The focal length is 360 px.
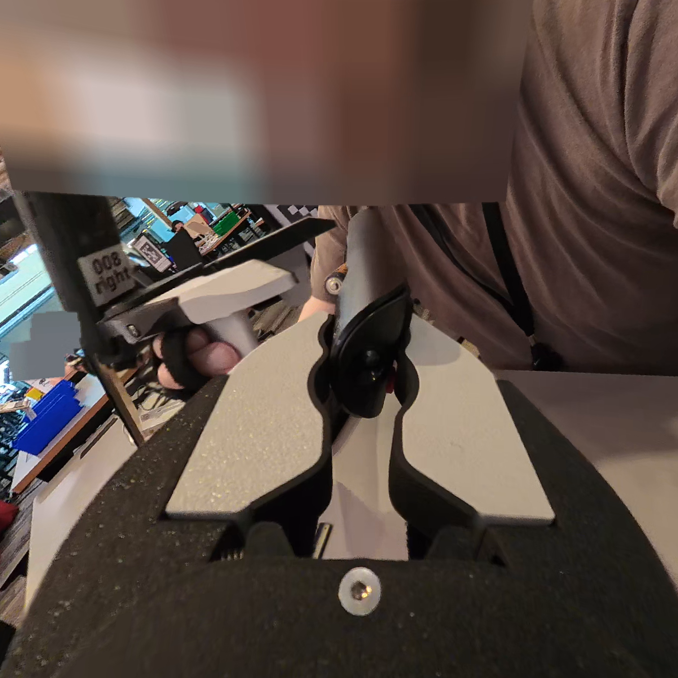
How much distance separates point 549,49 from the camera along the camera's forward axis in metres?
0.241

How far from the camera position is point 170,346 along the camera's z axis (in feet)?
0.671

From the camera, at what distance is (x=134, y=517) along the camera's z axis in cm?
6.4

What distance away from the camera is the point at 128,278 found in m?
0.252

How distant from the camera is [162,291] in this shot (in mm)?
216

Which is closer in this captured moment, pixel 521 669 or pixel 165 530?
pixel 521 669

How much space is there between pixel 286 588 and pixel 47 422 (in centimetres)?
221.0

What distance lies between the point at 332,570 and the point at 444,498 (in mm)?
24

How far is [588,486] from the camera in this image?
0.065 meters

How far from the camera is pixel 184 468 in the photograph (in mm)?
72

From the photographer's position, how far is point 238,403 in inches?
3.43

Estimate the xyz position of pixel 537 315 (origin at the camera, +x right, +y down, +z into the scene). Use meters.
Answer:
(0.216, -0.026, 0.376)

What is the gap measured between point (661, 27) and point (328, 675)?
0.980 feet

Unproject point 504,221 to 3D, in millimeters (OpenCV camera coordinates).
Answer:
(158, -112, 333)

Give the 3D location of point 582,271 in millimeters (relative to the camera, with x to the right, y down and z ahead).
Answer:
(219, -61, 309)

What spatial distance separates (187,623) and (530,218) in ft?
1.176

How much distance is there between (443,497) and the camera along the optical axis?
0.212ft

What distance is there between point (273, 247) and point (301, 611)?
0.794ft

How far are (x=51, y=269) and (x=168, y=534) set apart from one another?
0.737 ft
